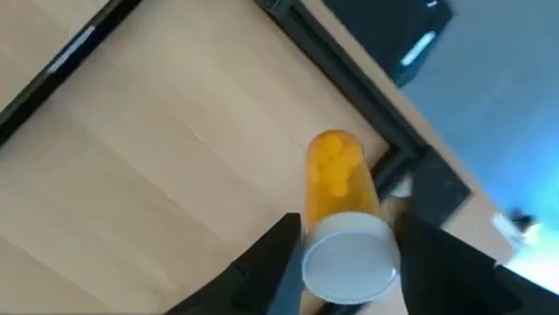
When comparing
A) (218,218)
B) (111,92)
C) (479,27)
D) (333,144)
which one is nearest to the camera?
(333,144)

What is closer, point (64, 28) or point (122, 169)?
point (64, 28)

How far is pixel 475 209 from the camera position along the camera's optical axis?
0.36 m

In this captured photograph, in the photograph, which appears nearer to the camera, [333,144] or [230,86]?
[333,144]

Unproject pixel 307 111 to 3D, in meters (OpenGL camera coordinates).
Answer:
(0.022, 0.036, -0.312)

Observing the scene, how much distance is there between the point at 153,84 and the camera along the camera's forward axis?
285 millimetres

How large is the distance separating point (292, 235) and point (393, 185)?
24.4 centimetres

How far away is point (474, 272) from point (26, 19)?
24.5 cm

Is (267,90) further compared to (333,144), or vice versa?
(267,90)

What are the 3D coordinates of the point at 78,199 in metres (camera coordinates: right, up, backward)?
(-0.140, -0.030, -0.285)

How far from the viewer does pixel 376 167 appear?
0.33m

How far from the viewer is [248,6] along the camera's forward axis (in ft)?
0.95

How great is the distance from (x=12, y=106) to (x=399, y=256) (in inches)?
8.64

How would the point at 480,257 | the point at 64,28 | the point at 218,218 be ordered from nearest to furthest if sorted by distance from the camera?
the point at 480,257 → the point at 64,28 → the point at 218,218

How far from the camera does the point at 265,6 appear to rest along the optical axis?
27.4 centimetres

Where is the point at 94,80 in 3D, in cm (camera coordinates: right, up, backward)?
(-12.4, 5.2, -27.7)

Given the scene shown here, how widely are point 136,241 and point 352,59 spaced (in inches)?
8.20

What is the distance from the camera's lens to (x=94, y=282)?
29.3 centimetres

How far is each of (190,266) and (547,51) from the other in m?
1.45

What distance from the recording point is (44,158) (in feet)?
0.91

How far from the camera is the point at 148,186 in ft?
0.97

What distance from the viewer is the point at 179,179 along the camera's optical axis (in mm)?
300

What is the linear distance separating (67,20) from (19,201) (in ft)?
0.43
